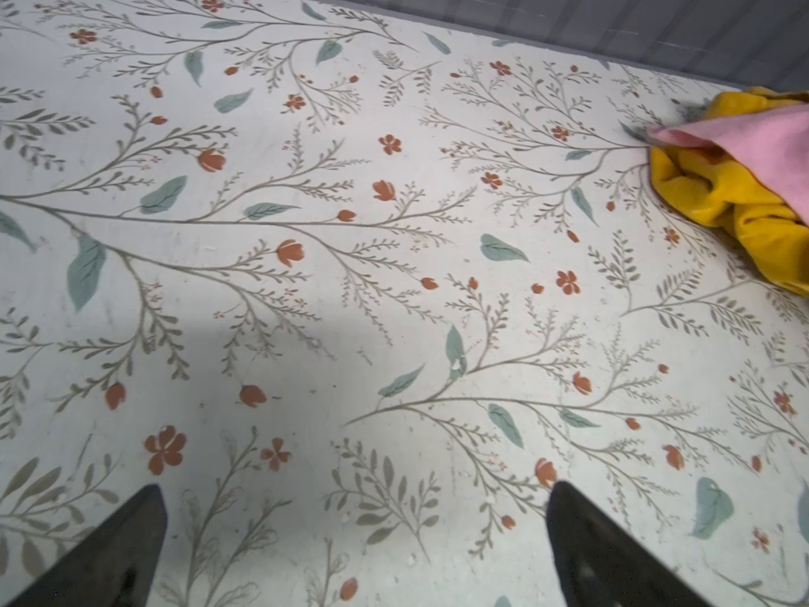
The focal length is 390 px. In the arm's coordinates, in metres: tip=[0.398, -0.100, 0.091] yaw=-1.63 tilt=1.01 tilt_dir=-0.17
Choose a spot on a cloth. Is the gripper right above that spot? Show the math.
Cloth: at (710, 187)
Going straight down, the gripper lands at: (319, 516)
Offset right in the image: about 0.263 m
Offset up in the image: about 0.183 m
Image right, in the arm's axes = (cos(yaw), sin(yaw)) = (cos(-1.63), sin(-1.63)) = (-0.059, -0.998)
Image up, in the arm's axes = (-sin(yaw), cos(yaw)) = (0.998, -0.059)
Move = offset right * image right + offset up * image up = 0.263 * (-0.059, -0.998) + 0.183 * (0.998, -0.059) = (0.167, -0.273) m
Goal = tip + move = (0.398, -0.100) + (0.167, -0.273) = (0.565, -0.373) m
Distance to move = sqrt(0.167^2 + (-0.273)^2) = 0.320 m
Lined up (within 0.02 m)? 0.320 >= 0.02, so no
